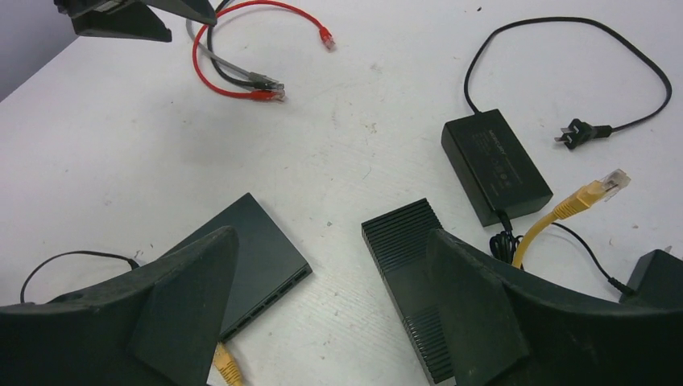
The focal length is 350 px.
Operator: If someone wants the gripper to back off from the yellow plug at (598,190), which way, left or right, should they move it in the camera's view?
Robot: Left
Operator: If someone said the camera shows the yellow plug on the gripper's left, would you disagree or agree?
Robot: Disagree
